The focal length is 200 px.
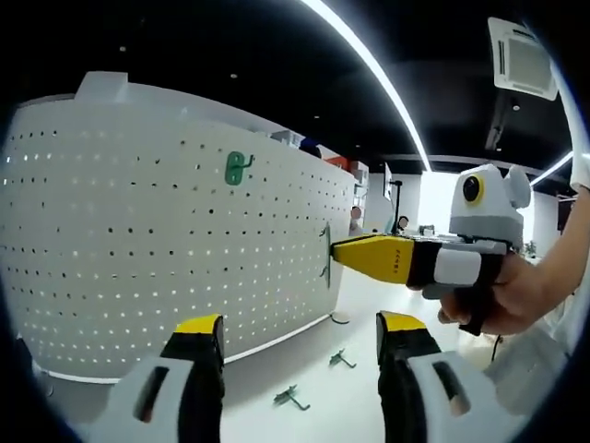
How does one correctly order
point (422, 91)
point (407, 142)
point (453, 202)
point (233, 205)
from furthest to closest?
point (407, 142) → point (422, 91) → point (233, 205) → point (453, 202)

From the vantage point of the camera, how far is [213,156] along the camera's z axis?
214 millimetres

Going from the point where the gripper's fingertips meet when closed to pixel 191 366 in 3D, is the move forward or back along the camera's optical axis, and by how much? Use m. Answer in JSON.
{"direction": "back", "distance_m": 0.075}

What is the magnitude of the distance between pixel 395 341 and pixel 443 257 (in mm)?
57

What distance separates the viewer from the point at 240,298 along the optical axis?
27.4 centimetres

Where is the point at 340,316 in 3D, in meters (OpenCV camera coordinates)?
(0.116, 0.246, 0.483)

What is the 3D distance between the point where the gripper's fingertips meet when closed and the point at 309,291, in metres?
0.290

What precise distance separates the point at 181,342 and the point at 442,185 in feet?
19.404

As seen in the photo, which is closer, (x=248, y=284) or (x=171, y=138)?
(x=171, y=138)

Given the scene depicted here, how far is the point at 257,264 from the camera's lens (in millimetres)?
291

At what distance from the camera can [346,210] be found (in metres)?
0.457

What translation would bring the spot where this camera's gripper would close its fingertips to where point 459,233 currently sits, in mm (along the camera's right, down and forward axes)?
(155, -43, 13)

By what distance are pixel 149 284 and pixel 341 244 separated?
8.55 inches

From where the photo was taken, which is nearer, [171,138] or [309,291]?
[171,138]

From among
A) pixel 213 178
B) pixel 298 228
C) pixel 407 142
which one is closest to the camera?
pixel 213 178

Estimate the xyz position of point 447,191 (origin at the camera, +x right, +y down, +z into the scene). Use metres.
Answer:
(4.083, -0.932, 4.113)

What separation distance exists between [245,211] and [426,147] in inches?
187.05

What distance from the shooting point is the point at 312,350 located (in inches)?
13.15

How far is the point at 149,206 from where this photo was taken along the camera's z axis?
0.168 m

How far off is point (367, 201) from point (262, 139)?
5.260 metres

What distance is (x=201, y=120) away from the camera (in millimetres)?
191

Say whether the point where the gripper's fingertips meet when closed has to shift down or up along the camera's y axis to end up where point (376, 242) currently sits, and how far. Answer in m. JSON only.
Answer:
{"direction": "up", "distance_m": 0.041}

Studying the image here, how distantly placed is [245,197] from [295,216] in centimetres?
10.4

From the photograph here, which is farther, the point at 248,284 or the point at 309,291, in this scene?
the point at 309,291

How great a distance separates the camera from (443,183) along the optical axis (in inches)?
164.87

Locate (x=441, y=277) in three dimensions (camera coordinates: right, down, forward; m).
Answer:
(0.087, 0.031, 0.092)

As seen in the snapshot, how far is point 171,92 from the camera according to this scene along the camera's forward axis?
5.795ft
